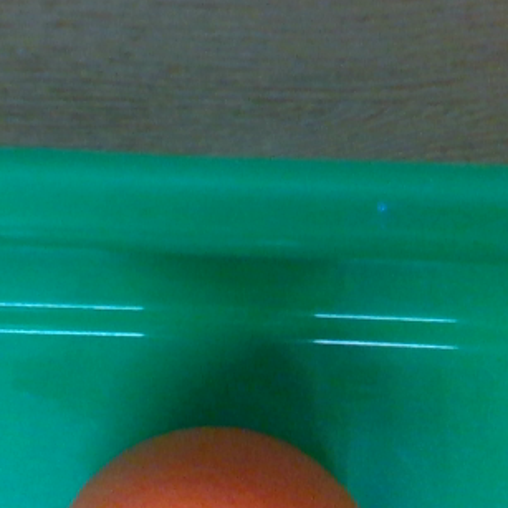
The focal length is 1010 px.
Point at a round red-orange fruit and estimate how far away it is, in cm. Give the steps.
Location: (209, 492)
Opposite edges: (80, 493), (348, 493)
Apparent span = 348 - 80 = 268 px
Real span: about 5.5 cm
Distance = focal length * real span / apparent span = 1010 * 5.5 / 268 = 20.7 cm
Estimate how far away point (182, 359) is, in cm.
25.5
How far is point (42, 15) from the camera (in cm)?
26.5
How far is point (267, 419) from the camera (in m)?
0.254
